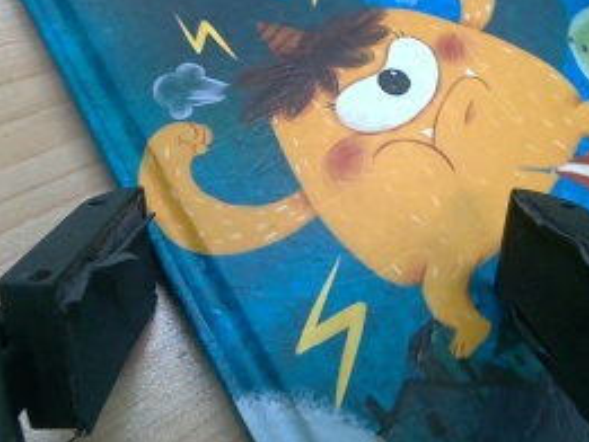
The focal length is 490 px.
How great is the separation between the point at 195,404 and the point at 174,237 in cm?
3.2

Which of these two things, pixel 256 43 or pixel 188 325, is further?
pixel 256 43

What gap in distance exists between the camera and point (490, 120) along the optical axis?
11.9 cm

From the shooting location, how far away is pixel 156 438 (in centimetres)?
8.8

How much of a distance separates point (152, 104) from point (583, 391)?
96 mm

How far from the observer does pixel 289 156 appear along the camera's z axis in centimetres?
10.5

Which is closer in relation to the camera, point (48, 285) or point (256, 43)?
point (48, 285)

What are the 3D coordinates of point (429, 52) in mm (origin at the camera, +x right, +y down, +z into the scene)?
(35, -44, 127)

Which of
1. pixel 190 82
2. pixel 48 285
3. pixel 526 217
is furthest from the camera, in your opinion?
pixel 190 82

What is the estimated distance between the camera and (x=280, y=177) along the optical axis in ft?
0.336

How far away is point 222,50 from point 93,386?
3.16 inches

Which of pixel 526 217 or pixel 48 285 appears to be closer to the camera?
pixel 48 285

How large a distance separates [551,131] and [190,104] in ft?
0.287

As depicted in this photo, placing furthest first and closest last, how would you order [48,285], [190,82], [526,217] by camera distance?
[190,82], [526,217], [48,285]

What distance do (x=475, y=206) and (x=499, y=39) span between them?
0.056 metres

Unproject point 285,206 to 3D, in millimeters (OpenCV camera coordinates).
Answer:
(-2, -3, 100)

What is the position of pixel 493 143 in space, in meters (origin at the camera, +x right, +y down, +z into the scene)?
(0.047, -0.018, 0.116)

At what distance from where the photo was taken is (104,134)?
10.7 cm

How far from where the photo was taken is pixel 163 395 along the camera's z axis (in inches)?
3.62

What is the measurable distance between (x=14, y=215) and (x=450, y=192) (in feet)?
0.306

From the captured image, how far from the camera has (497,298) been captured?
3.81 inches

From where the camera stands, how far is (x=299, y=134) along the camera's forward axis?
4.23 inches

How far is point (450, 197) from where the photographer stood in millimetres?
106
